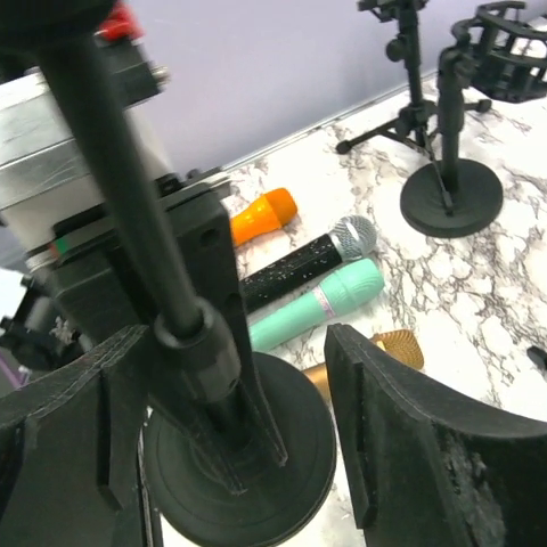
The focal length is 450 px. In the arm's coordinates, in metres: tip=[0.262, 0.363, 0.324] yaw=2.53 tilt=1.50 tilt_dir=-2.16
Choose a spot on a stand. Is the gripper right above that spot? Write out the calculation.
Stand: pixel (405, 48)
Going straight down, the gripper lands at: (238, 335)
Offset right in the image ~ 0.120 m
Offset up in the image ~ 0.378 m
Image right, in the arm's axes = (cos(yaw), sin(yaw)) = (cos(2.53), sin(2.53)) = (-0.819, 0.574)
Image up, in the arm's axes = (-sin(yaw), cos(yaw)) = (-0.574, -0.819)
Move = offset right * image right + offset up * image up = 0.120 * (-0.819, 0.574) + 0.378 * (-0.574, -0.819) = (-0.315, -0.241) m
New position = tip + move = (0.262, 0.363) + (-0.315, -0.241) = (-0.053, 0.122) m
Distance to move = sqrt((-0.315)**2 + (-0.241)**2) = 0.397 m
Lined up (within 0.02 m)? 0.397 >= 0.02, so no
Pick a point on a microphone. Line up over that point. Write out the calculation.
Microphone: pixel (349, 242)
Going straight down, the gripper lands at: (238, 335)
Offset right in the image ~ 0.026 m
Offset up in the image ~ 0.240 m
Image right, in the arm's axes = (cos(yaw), sin(yaw)) = (cos(2.53), sin(2.53)) = (-0.819, 0.574)
Image up, in the arm's axes = (-sin(yaw), cos(yaw)) = (-0.574, -0.819)
Move = offset right * image right + offset up * image up = 0.026 * (-0.819, 0.574) + 0.240 * (-0.574, -0.819) = (-0.159, -0.182) m
New position = tip + move = (0.262, 0.363) + (-0.159, -0.182) = (0.103, 0.181) m
Distance to move = sqrt((-0.159)**2 + (-0.182)**2) = 0.242 m
Already lined up (within 0.02 m)? 0.242 >= 0.02, so no
